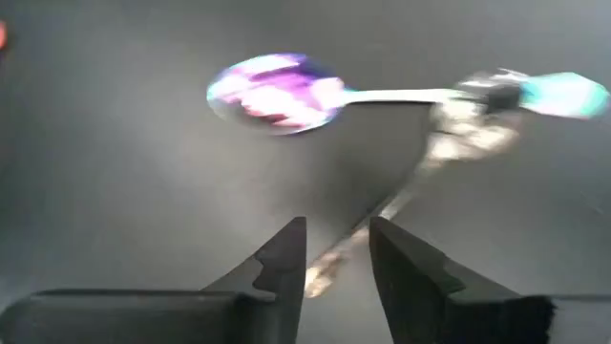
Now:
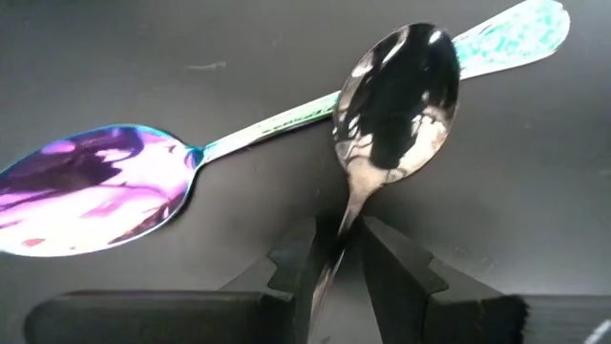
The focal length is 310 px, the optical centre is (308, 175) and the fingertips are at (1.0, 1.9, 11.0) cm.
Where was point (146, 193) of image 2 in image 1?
[311, 105]
